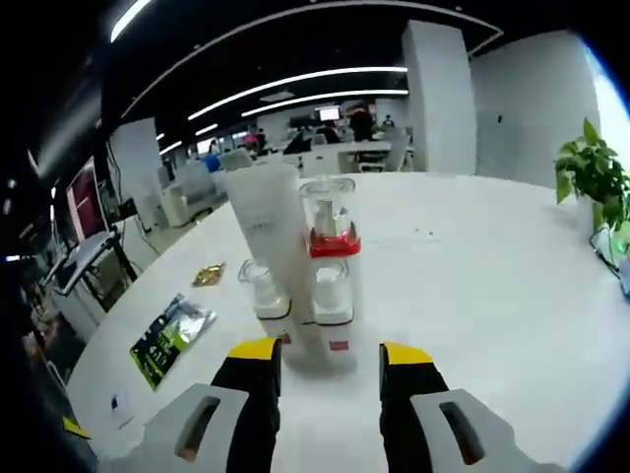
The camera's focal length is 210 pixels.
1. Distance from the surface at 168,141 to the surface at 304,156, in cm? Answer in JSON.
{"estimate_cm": 415.9}
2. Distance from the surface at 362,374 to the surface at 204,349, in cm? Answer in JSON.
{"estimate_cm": 19.7}
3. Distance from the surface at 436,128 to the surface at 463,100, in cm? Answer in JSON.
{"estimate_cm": 57.5}
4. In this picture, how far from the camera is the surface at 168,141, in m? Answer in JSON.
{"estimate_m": 3.446}
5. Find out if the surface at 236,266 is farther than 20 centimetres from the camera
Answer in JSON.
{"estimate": true}
